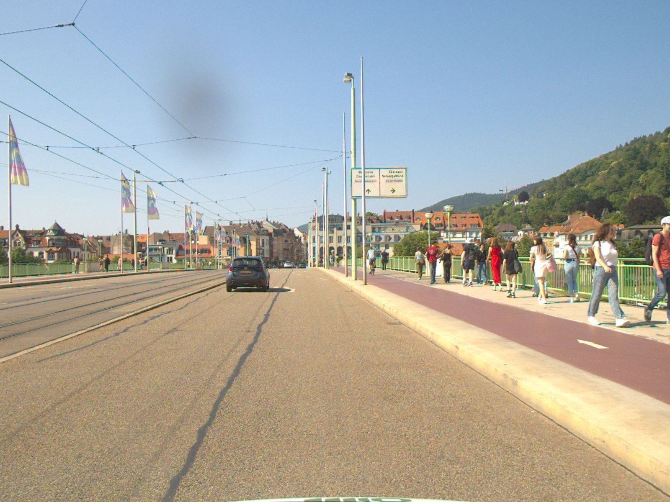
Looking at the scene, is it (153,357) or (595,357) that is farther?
(153,357)

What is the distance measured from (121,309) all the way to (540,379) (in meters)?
12.9

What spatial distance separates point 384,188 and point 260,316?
2120 cm

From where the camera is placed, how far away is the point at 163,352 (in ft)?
33.7

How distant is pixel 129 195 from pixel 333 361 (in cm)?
6274

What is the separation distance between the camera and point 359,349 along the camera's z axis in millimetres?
10743

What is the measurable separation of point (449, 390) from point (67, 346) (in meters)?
6.50

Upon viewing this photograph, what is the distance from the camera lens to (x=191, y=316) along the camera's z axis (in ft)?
52.4

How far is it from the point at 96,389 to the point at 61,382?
68 centimetres

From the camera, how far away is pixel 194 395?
7.18 meters

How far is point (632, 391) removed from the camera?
21.2 ft

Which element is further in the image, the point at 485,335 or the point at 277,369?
the point at 485,335

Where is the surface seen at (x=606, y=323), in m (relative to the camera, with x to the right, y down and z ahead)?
(4.66, 1.18, 11.72)

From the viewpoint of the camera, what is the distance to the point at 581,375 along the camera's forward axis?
287 inches

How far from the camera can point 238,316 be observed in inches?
633

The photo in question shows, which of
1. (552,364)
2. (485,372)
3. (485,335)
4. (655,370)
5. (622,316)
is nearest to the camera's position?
(655,370)

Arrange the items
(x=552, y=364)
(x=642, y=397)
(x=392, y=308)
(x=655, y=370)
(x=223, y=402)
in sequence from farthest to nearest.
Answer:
(x=392, y=308) > (x=552, y=364) > (x=655, y=370) > (x=223, y=402) > (x=642, y=397)

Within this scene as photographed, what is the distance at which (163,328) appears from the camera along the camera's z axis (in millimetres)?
13437

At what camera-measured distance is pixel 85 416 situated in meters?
6.18

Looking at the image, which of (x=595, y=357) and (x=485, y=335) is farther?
(x=485, y=335)

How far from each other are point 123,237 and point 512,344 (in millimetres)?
62993

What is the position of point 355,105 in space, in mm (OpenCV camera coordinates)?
(1100, -7610, 36969)

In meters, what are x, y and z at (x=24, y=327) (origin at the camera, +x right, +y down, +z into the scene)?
(-6.34, 1.48, 13.66)
